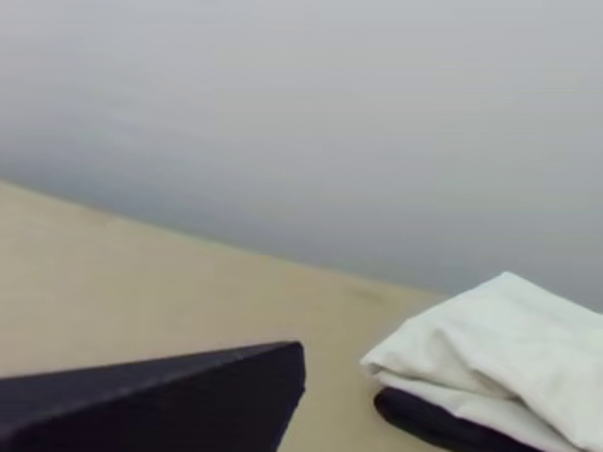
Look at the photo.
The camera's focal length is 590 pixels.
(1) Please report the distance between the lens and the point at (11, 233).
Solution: 53cm
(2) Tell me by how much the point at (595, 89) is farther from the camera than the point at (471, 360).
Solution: 23cm
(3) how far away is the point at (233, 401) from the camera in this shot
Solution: 9cm
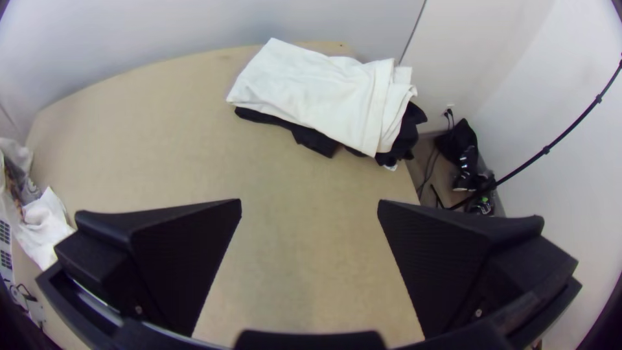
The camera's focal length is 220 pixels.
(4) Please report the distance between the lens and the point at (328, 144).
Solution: 34cm
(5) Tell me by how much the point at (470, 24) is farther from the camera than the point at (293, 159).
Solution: 27cm
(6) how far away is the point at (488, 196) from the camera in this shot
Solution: 121cm
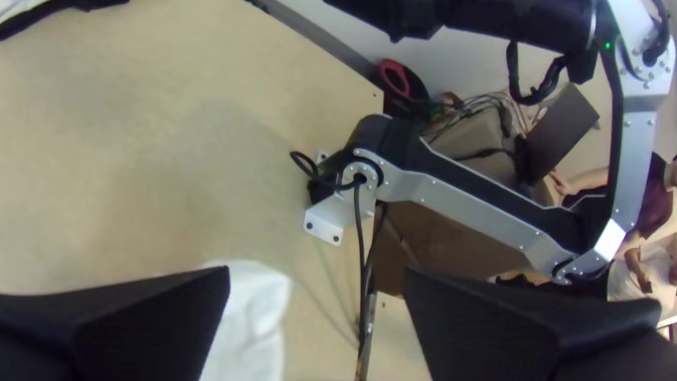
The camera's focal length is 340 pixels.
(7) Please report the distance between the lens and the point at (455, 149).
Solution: 89cm
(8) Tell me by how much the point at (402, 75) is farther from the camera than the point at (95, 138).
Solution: 180cm
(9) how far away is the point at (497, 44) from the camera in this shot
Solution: 180cm
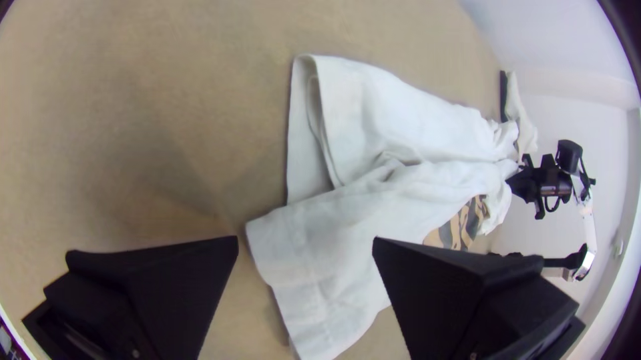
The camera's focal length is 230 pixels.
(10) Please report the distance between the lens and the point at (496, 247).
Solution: 67cm
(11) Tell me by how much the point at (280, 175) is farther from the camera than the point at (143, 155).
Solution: 4cm
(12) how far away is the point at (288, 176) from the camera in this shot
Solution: 14cm
